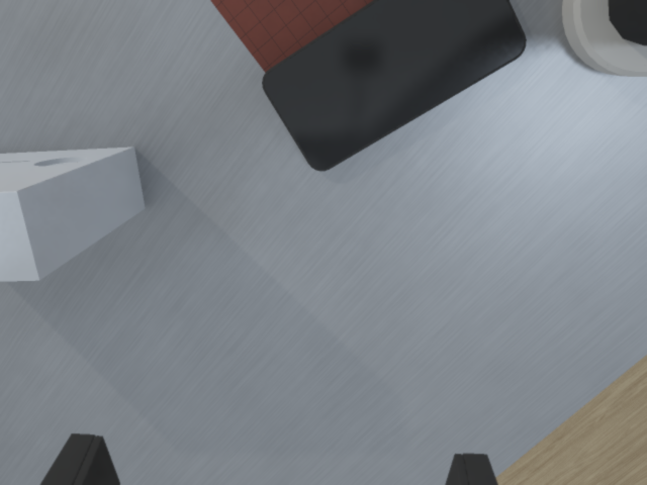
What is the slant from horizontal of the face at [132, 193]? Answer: 90°
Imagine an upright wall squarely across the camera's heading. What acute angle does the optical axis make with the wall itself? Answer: 20°
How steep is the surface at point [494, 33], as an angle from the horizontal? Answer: 0°
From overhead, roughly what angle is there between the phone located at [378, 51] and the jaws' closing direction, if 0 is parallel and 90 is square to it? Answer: 33°
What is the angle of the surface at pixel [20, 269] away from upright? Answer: 90°
